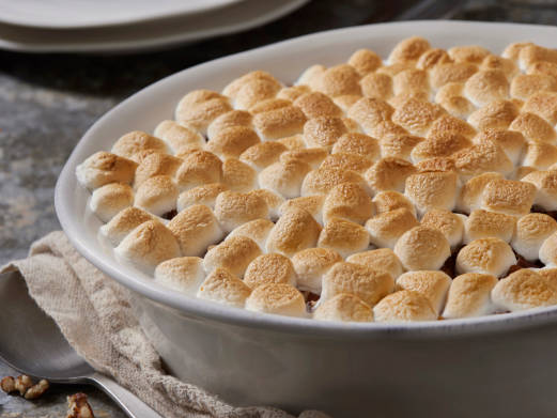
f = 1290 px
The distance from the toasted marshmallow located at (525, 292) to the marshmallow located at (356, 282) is 5.2 cm.
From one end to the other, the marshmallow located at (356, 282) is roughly 2.2 cm.
